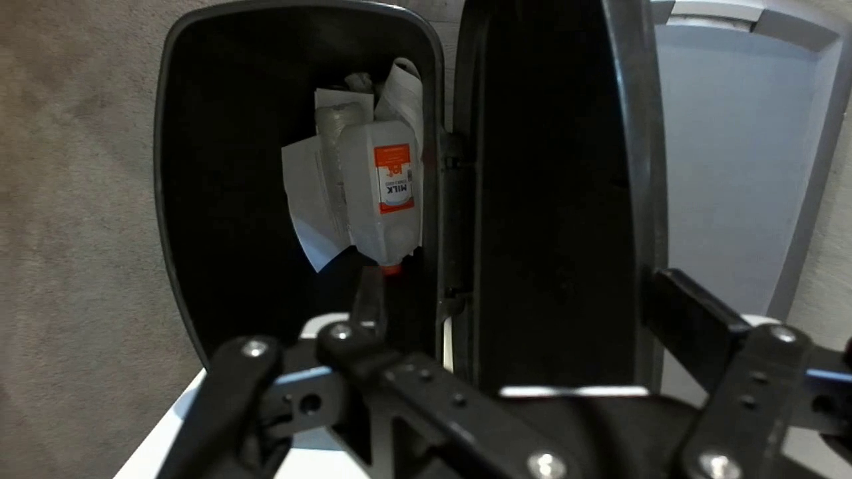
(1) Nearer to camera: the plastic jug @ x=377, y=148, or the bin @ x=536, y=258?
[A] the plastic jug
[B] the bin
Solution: B
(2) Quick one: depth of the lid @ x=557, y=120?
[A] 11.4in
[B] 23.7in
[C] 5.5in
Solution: A
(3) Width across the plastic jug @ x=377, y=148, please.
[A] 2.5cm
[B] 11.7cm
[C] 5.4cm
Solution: B
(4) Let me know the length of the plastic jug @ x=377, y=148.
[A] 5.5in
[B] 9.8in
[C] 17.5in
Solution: B
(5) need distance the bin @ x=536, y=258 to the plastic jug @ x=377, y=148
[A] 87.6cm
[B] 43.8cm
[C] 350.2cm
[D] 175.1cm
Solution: B
